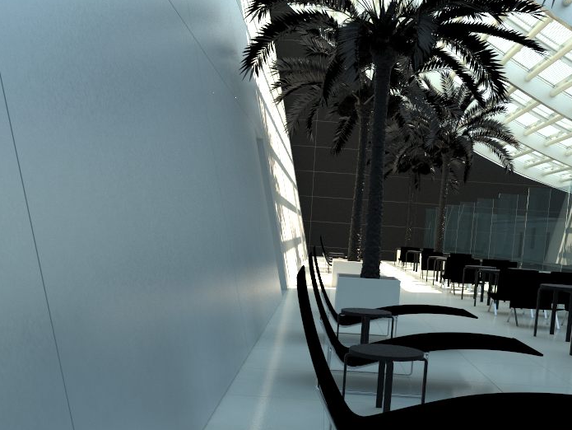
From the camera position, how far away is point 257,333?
863 cm

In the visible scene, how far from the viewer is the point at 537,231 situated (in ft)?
54.7

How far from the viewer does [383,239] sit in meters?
36.3

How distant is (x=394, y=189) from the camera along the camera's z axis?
36.4 metres

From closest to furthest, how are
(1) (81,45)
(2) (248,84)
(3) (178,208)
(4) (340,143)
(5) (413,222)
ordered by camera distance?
(1) (81,45) < (3) (178,208) < (2) (248,84) < (4) (340,143) < (5) (413,222)

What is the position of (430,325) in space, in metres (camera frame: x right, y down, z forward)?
(2.22, 1.70, 10.87)

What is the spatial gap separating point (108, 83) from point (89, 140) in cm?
63

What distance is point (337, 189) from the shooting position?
120 feet

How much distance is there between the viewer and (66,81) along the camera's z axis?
326 centimetres

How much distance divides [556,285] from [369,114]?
8.25m

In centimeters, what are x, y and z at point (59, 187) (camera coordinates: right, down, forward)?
(-88, -10, 291)

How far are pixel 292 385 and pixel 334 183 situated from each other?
100 ft

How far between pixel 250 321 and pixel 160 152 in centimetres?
364

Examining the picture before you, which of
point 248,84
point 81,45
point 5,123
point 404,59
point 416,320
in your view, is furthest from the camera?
point 248,84

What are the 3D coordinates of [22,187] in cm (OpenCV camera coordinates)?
(-90, -9, 255)

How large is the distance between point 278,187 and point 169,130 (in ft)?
44.5

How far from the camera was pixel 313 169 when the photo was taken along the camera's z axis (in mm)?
36562

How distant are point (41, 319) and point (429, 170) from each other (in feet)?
103

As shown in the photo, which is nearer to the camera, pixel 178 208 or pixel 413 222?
pixel 178 208

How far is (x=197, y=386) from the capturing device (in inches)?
185

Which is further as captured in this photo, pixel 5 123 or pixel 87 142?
pixel 87 142

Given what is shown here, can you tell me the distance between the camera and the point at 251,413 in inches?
202

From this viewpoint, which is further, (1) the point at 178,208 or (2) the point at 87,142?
(1) the point at 178,208
